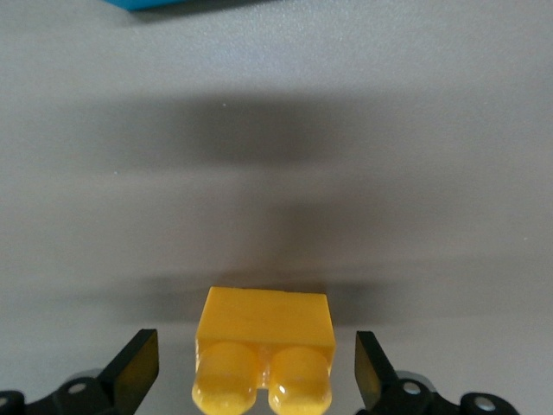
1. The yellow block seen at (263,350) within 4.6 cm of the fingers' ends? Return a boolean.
true
